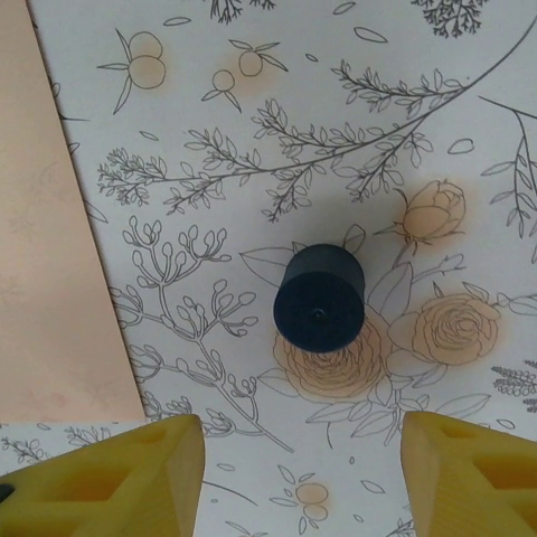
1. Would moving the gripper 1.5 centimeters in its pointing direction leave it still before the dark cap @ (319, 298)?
Yes.
